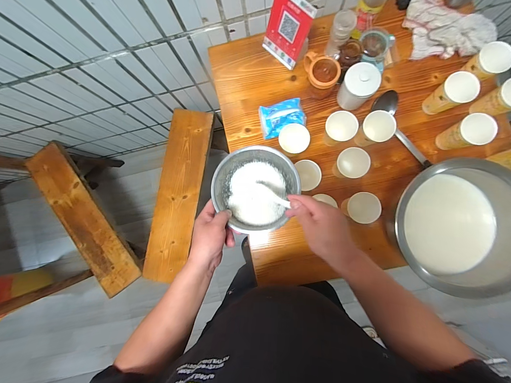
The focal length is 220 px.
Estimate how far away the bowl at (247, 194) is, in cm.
46.8
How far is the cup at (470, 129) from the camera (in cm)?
57.5
